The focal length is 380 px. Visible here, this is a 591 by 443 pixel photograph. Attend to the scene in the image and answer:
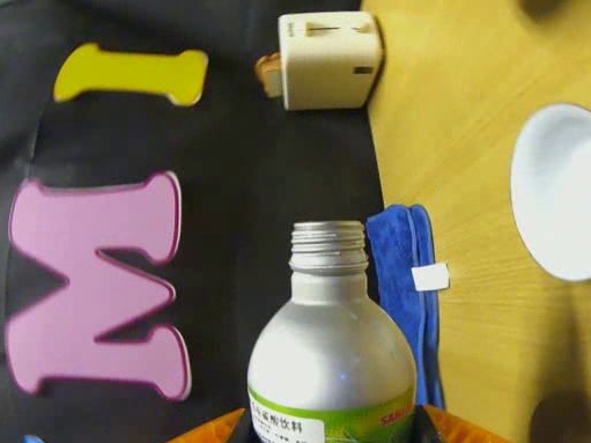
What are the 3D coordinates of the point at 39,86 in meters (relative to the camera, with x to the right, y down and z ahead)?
(-0.463, -0.282, 0.507)

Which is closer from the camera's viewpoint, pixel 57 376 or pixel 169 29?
pixel 57 376

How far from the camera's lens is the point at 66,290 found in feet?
1.348

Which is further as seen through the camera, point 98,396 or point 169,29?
point 169,29

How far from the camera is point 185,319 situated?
16.72 inches

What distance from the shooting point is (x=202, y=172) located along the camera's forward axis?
49.1 cm

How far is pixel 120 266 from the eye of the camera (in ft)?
1.410

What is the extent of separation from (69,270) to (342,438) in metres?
0.452

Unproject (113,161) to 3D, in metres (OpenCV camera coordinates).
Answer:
(-0.260, -0.100, 0.479)

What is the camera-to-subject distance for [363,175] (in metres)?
0.524

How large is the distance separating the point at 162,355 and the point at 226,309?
0.105 m

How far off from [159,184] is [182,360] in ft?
0.847

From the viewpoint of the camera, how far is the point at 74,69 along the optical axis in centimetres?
52.9

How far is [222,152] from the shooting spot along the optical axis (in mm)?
505

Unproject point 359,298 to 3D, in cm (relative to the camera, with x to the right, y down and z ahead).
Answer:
(2.0, 2.8, 11.4)

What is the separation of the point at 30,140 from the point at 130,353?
1.357 ft

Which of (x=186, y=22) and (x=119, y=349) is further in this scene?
(x=186, y=22)

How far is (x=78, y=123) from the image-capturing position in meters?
0.493

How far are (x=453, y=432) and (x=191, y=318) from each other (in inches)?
14.97

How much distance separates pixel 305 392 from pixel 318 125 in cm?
50.0

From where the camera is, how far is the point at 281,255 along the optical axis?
47.2 cm
